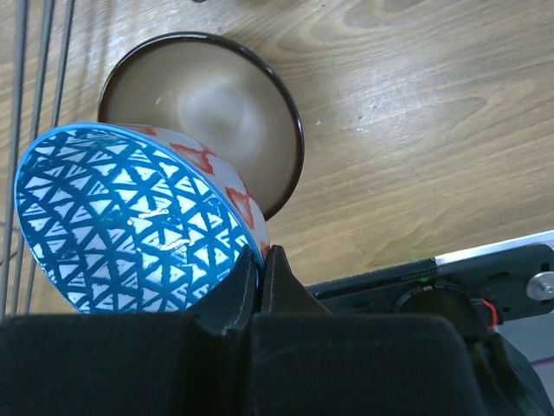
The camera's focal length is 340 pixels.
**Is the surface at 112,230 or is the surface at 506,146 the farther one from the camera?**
the surface at 506,146

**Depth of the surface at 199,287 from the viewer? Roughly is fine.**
181 mm

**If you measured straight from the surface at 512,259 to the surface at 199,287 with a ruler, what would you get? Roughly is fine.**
247 mm

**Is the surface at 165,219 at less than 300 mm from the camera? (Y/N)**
Y

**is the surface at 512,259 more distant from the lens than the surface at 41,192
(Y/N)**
Y

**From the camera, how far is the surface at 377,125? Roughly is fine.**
230 mm

